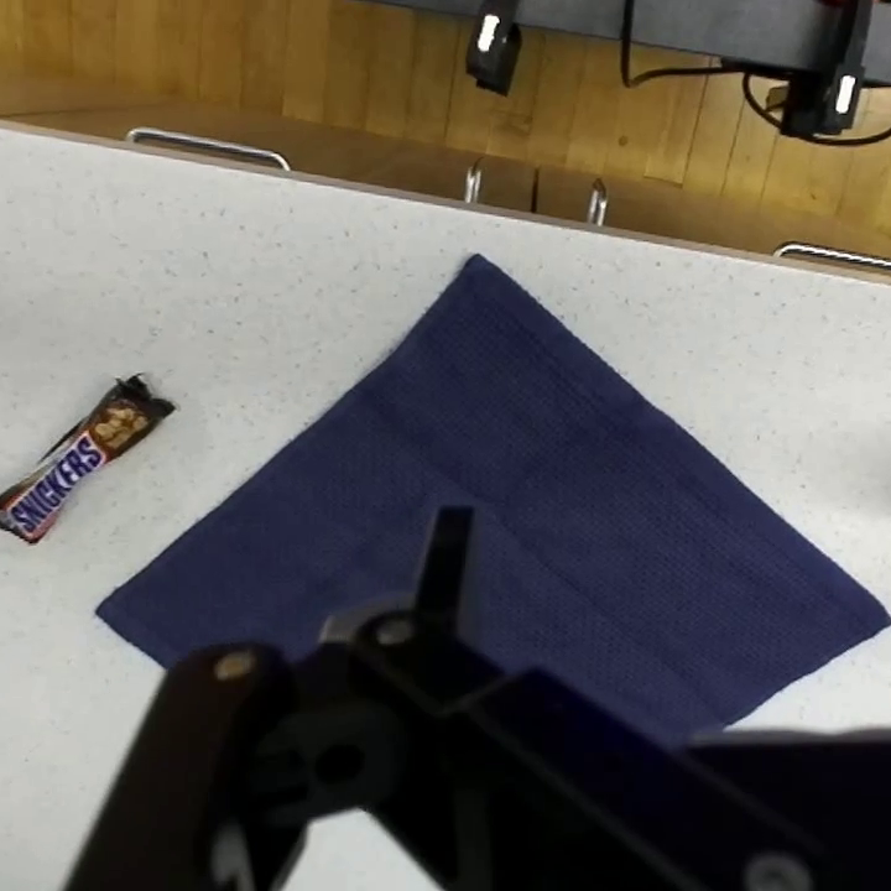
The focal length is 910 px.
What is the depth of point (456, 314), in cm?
49.1
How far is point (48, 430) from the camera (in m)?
0.513
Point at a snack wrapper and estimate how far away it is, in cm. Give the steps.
Location: (76, 464)
Edge pixels: (5, 530), (151, 390)
Size in pixels = sqrt((151 - 5)**2 + (530 - 390)**2) = 202 px
Physical size ~ 11.5 cm
Distance = focal length * physical size / size in pixels = 910 * 11.5 / 202 = 51.8 cm
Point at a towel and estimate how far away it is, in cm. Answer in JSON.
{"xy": [507, 470], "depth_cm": 52.4}
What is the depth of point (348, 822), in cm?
62.5
